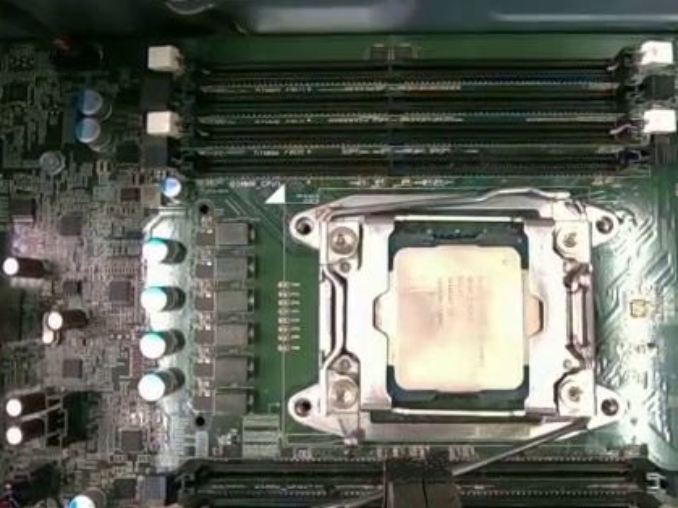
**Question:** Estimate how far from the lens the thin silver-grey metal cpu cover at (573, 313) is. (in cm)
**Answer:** Its depth is about 19.0 centimetres.

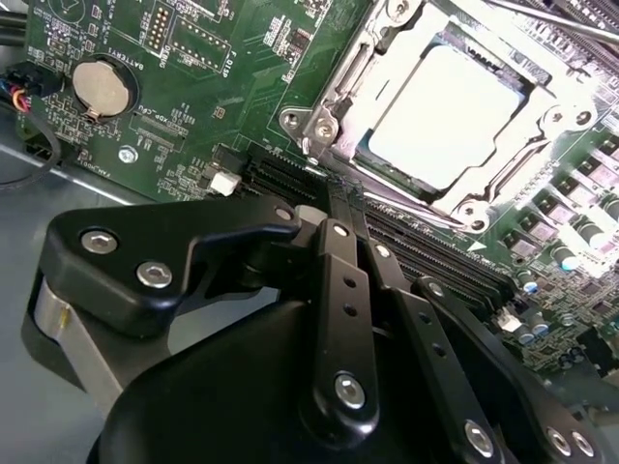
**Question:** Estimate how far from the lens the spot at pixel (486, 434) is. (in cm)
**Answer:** Its depth is about 6.6 centimetres.

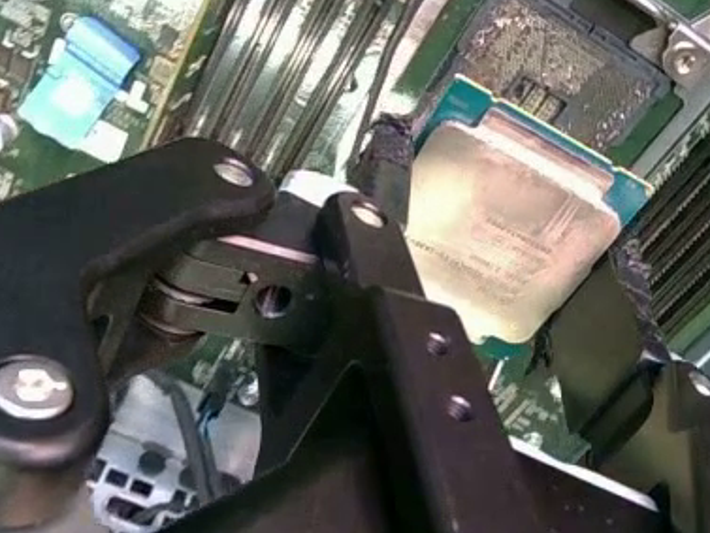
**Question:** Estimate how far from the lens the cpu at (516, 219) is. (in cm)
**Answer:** Its depth is about 14.5 centimetres.

